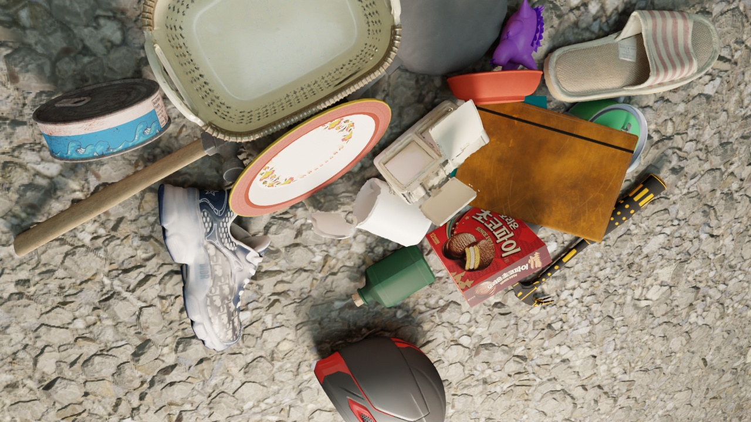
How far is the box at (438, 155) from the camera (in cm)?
69.4
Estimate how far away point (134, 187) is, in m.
0.651
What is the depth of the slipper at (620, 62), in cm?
76.0
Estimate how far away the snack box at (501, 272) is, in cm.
81.8
